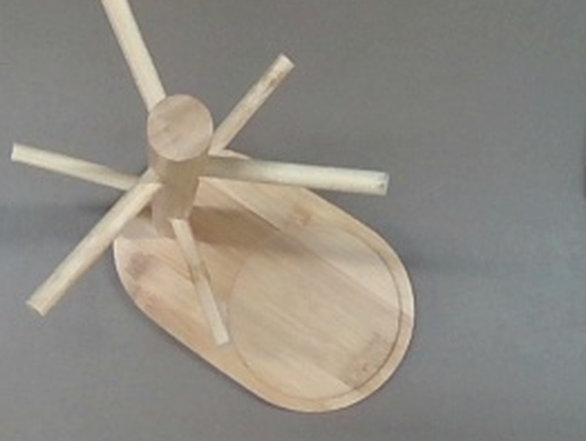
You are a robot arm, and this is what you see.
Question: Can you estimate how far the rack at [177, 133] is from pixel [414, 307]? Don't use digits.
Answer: thirty-four centimetres

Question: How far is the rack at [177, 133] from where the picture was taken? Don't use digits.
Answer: thirty-two centimetres

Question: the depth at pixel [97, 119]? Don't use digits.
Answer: sixty centimetres

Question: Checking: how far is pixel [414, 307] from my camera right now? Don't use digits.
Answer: sixty-two centimetres

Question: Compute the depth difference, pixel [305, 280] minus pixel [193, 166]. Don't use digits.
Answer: twenty-six centimetres

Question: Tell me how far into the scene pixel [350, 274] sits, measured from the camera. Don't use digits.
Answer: sixty-one centimetres

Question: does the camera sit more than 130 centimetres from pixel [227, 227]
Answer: no

